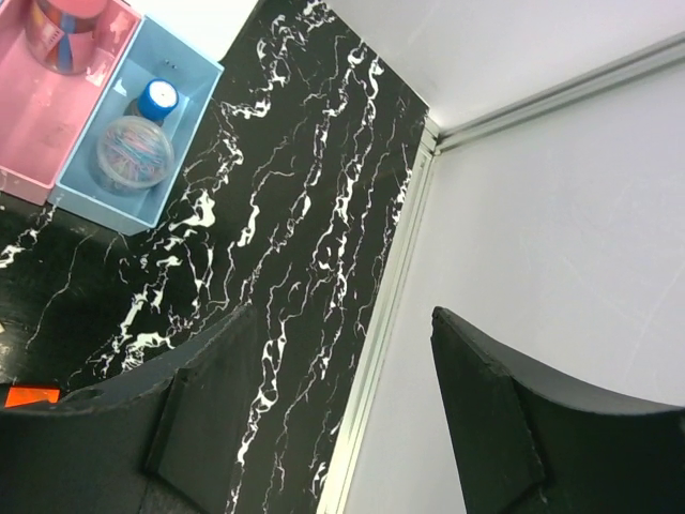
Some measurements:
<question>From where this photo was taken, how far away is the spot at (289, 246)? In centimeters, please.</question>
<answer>50.2 cm.</answer>
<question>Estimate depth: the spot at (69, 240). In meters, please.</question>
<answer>0.363 m.</answer>
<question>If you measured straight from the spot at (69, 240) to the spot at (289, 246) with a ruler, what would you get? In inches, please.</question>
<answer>8.8 in.</answer>
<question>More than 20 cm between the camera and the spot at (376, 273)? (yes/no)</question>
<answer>Yes.</answer>
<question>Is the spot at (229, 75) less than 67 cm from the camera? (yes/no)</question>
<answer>Yes.</answer>
